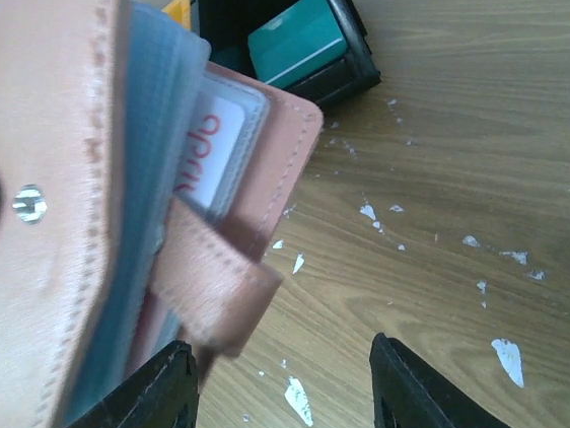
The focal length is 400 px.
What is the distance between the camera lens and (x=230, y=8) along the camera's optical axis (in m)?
0.381

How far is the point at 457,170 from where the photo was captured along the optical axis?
240 millimetres

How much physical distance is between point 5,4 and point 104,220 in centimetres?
5.7

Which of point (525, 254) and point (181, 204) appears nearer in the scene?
point (181, 204)

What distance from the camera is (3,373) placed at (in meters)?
0.086

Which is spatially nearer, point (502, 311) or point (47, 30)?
point (47, 30)

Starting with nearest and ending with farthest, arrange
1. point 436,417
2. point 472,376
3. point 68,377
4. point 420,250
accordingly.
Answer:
point 436,417 < point 68,377 < point 472,376 < point 420,250

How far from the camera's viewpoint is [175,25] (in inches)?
3.16

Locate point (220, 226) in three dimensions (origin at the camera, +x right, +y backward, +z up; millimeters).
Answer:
(-15, -92, -3)

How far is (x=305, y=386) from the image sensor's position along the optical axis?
23.5 cm

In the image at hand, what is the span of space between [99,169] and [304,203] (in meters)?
0.226

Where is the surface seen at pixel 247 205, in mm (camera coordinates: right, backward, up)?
(-9, -91, 2)

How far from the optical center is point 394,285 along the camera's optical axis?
23.2cm

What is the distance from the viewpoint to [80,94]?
74 millimetres

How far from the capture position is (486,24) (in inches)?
10.69

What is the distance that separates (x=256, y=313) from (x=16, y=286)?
5.4 centimetres

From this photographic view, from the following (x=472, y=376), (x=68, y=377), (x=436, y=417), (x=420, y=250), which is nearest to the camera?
(x=436, y=417)

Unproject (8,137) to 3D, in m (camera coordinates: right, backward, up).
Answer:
(-0.063, -0.090, 0.017)

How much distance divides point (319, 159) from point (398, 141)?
2.37 inches

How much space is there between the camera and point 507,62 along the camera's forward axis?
9.90 inches

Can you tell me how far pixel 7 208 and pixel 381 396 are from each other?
9.7cm

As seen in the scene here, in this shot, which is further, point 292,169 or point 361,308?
point 361,308

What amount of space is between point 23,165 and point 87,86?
2.9cm
